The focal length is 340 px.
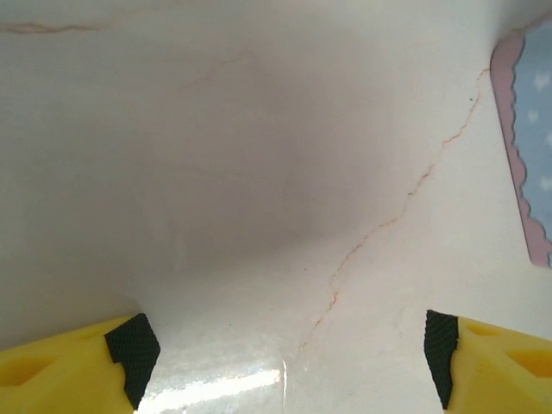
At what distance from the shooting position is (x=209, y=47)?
9.0 cm

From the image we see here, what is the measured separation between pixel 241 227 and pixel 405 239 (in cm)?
7.0

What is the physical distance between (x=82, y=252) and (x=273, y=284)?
0.179 feet

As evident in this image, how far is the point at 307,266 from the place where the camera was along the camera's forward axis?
0.113 metres

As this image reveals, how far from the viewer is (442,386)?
0.086m

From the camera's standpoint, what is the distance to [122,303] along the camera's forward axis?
0.285 ft

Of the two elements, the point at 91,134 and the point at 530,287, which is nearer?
the point at 91,134

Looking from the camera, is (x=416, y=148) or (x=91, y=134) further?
(x=416, y=148)

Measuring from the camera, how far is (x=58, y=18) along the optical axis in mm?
74

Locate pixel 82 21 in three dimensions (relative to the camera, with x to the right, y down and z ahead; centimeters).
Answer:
(-4.4, -4.2, 7.6)

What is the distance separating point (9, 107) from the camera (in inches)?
2.83

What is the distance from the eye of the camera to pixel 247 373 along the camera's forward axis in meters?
0.107

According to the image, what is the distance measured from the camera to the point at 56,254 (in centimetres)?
7.9

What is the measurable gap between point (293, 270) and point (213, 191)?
0.123 feet

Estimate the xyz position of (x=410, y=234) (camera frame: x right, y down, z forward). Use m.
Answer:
(0.053, 0.011, 0.134)

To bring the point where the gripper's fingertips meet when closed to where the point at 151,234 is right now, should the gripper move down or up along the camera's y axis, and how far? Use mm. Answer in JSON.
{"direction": "up", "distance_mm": 28}

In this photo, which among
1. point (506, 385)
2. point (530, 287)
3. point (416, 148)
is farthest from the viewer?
point (530, 287)

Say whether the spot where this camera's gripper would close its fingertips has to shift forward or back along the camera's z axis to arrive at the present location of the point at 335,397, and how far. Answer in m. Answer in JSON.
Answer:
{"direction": "forward", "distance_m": 0.032}

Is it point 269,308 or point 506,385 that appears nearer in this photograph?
point 506,385

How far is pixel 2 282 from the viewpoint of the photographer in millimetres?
75

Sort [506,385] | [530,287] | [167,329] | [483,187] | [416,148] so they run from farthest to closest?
[530,287] > [483,187] > [416,148] > [167,329] > [506,385]

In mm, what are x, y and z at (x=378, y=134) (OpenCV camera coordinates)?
(36, -26, 121)

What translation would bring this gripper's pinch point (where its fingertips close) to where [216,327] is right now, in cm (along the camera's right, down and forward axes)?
(-1.9, 0.1, 0.7)

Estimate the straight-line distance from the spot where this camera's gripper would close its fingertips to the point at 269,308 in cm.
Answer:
1.5

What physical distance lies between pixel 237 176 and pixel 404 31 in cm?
8.2

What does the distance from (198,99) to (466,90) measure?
114 millimetres

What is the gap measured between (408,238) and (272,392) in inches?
2.99
